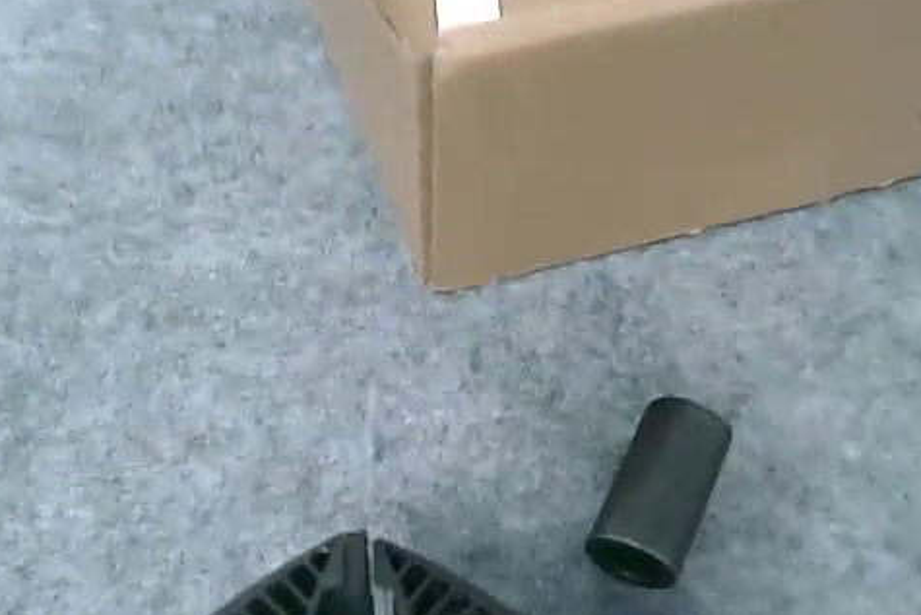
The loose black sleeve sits 16 centimetres from the camera.
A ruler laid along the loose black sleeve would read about 4 centimetres.
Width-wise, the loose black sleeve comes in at 2 centimetres.
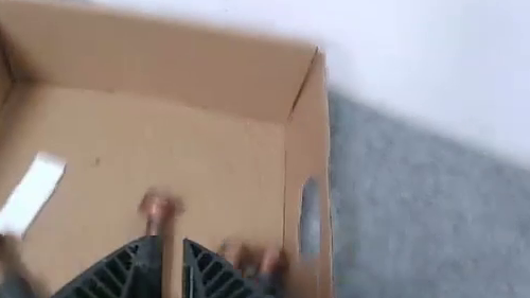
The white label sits 27 centimetres from the camera.
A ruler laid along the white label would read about 5 centimetres.
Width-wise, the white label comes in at 2 centimetres.
